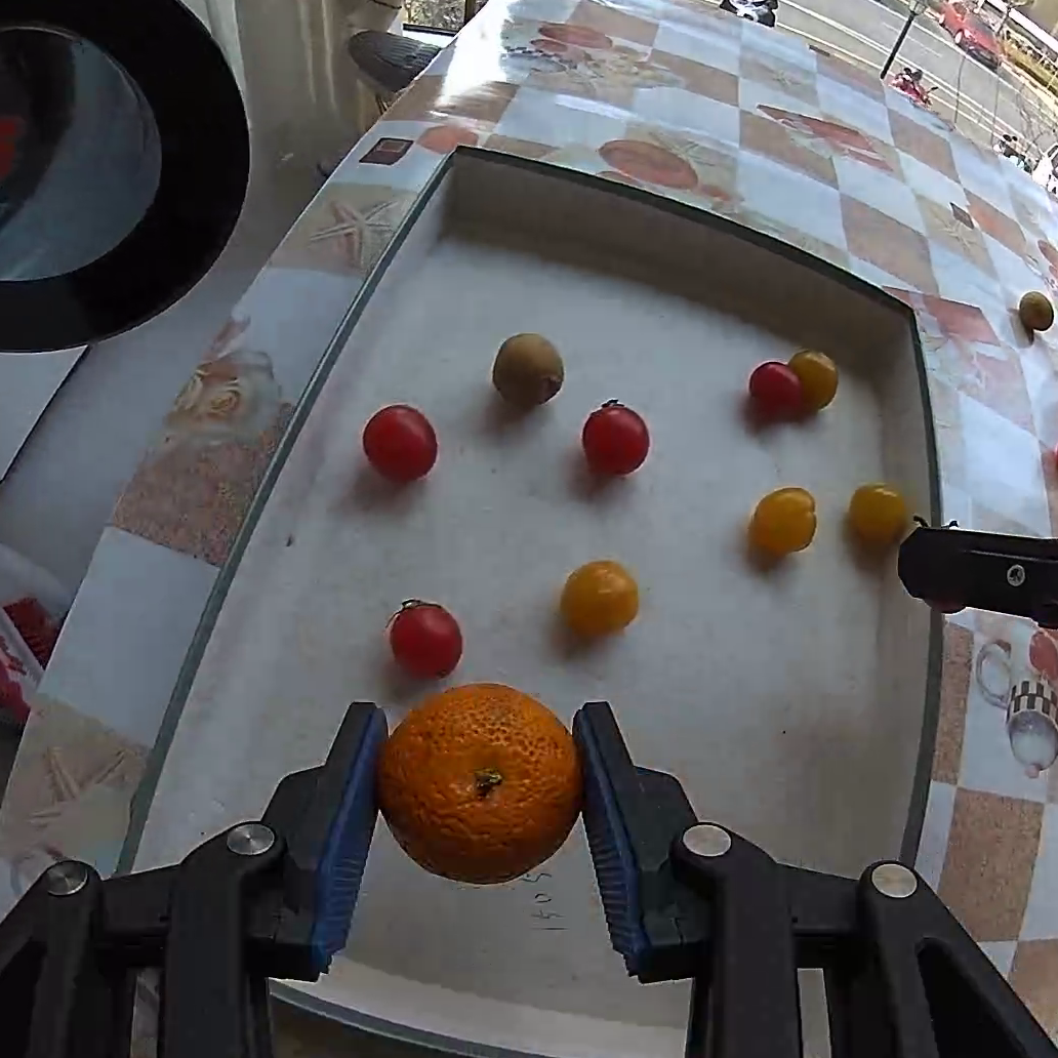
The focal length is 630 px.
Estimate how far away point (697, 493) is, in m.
0.21
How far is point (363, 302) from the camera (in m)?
0.19
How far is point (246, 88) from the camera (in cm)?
85.3
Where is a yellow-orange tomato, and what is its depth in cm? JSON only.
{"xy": [783, 520], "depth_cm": 18.7}
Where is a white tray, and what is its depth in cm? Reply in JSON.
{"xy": [783, 691], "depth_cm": 18.4}
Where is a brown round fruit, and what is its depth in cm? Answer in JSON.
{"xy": [527, 372], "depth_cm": 19.2}
